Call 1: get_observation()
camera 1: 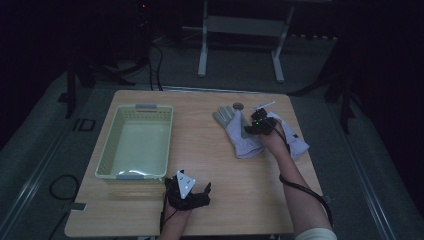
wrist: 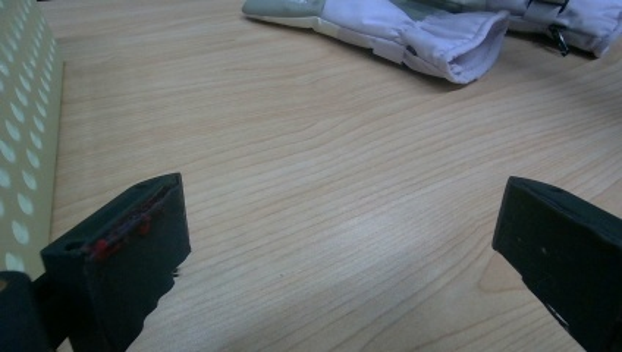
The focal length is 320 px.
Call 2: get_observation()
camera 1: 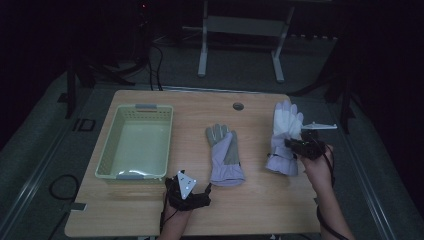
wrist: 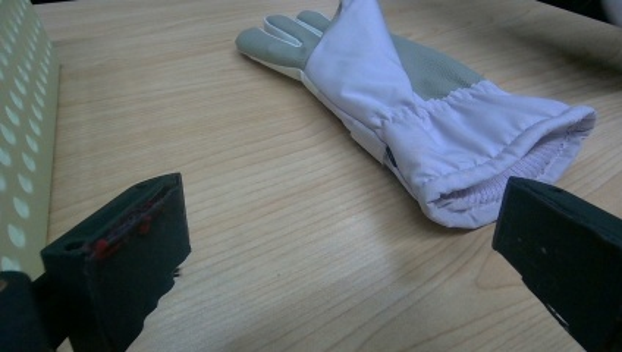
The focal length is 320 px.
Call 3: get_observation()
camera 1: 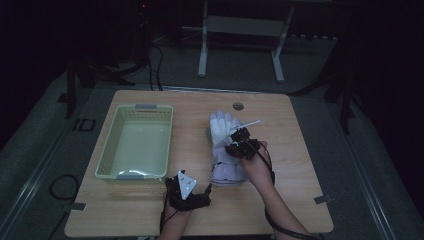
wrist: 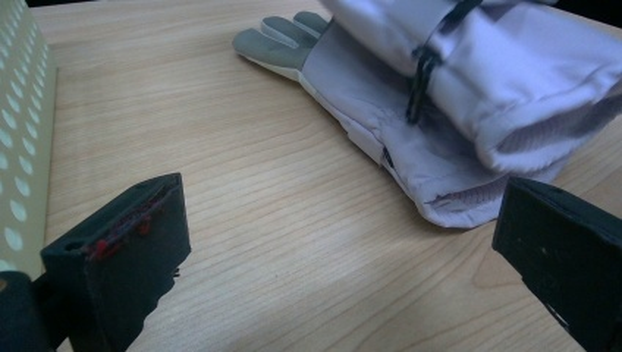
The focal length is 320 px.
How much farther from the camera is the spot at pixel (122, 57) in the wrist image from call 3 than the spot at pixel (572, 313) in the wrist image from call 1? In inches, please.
8.2 in
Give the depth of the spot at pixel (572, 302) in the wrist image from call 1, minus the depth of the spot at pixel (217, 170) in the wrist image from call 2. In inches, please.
-4.2 in
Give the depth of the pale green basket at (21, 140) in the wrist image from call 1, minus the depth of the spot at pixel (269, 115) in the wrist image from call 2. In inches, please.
-2.9 in
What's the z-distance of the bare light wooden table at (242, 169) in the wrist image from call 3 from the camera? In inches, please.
7.0 in
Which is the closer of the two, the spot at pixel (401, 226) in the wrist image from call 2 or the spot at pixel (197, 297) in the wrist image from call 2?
The spot at pixel (197, 297) in the wrist image from call 2
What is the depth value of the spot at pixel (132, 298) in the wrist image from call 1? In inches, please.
2.5 in
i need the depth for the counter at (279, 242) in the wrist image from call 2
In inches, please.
5.6 in
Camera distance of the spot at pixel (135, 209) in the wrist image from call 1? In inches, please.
2.6 in
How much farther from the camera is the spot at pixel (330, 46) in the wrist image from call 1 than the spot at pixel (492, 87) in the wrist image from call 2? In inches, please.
4.3 in
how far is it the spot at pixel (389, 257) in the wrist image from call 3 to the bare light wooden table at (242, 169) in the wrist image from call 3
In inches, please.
3.6 in
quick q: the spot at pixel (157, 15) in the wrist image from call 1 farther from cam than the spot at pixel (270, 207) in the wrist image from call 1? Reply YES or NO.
YES
